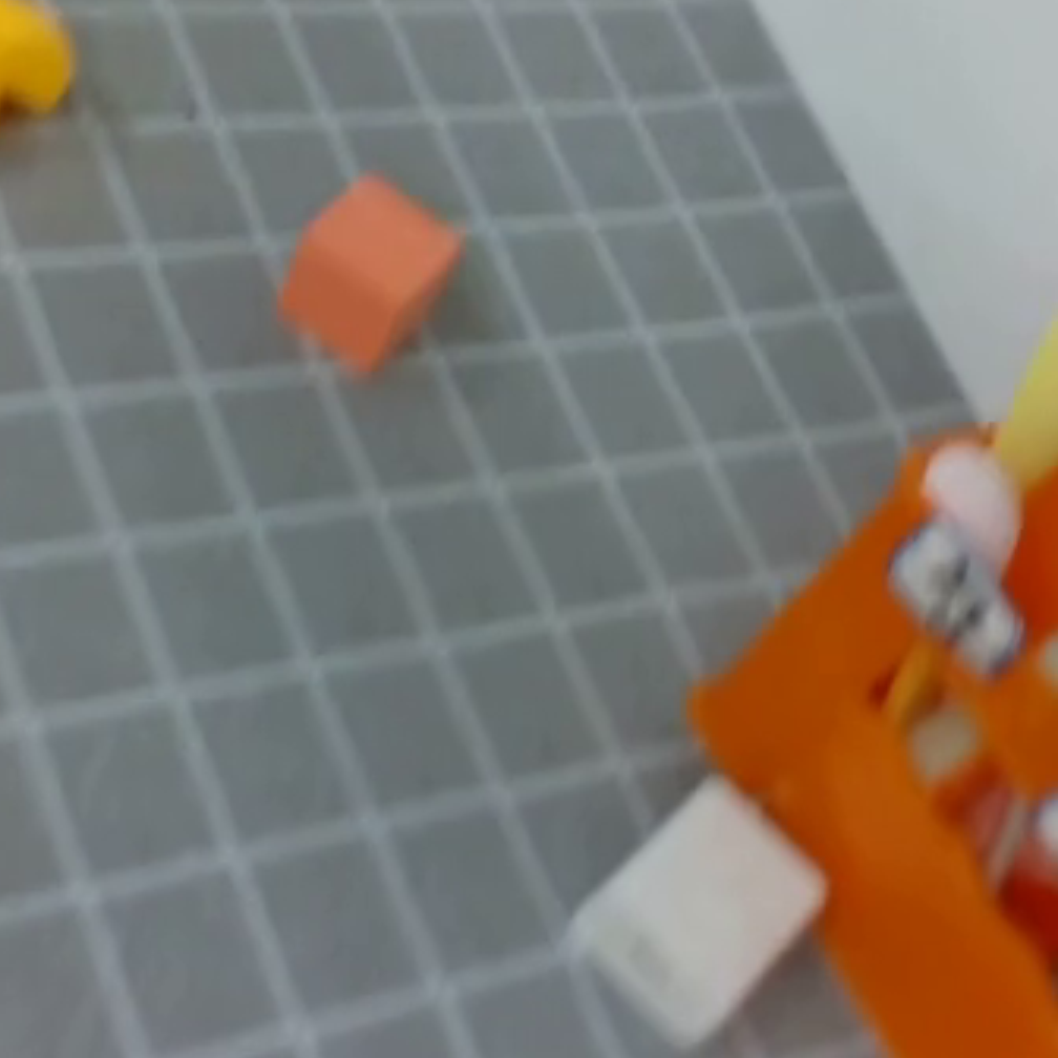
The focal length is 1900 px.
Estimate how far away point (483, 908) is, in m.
0.511
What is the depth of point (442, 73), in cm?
65.5
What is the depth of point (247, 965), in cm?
47.9
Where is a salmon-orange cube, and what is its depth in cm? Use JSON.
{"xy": [373, 259], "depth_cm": 56.4}
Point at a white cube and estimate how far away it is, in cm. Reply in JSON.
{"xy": [703, 911], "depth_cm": 50.3}
